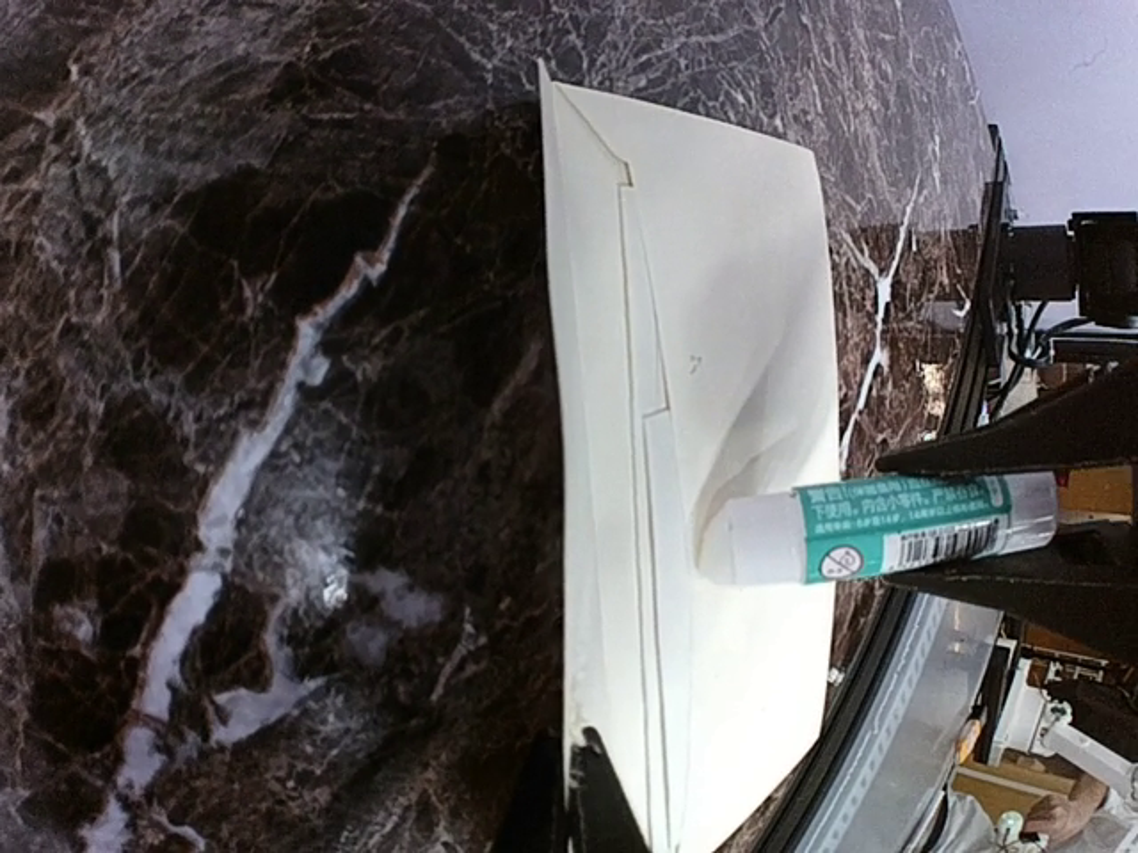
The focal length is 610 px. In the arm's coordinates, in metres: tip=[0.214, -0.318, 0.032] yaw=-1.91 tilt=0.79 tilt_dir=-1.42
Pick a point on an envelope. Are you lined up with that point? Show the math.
Envelope: at (694, 301)
Where the gripper would land if it went straight down: (502, 711)
Offset right in the picture ≈ 0.053 m
Offset up in the picture ≈ 0.079 m
Picture right, in the arm's axes = (cos(yaw), sin(yaw)) = (cos(-1.91), sin(-1.91)) = (-0.333, -0.943)
Picture up, in the arm's axes = (-sin(yaw), cos(yaw)) = (0.943, -0.333)
Move = offset right × picture right + offset up × picture up = 0.053 × (-0.333, -0.943) + 0.079 × (0.943, -0.333) = (0.057, -0.076) m
New position = tip + move = (0.214, -0.318) + (0.057, -0.076) = (0.271, -0.394) m
Length of the move = √(0.057² + (-0.076)²) = 0.095 m
Lined up (within 0.02 m)? 0.095 ≥ 0.02, so no
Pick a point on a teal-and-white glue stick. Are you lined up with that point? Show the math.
Teal-and-white glue stick: at (856, 528)
Where the gripper would land if it went straight down: (502, 711)
Offset right in the picture ≈ 0.068 m
Offset up in the picture ≈ 0.029 m
Picture right, in the arm's axes = (cos(yaw), sin(yaw)) = (cos(-1.91), sin(-1.91)) = (-0.333, -0.943)
Picture up, in the arm's axes = (-sin(yaw), cos(yaw)) = (0.943, -0.333)
Move = offset right × picture right + offset up × picture up = 0.068 × (-0.333, -0.943) + 0.029 × (0.943, -0.333) = (0.005, -0.074) m
New position = tip + move = (0.214, -0.318) + (0.005, -0.074) = (0.219, -0.392) m
Length of the move = √(0.005² + (-0.074)²) = 0.074 m
Lined up (within 0.02 m)? 0.074 ≥ 0.02, so no
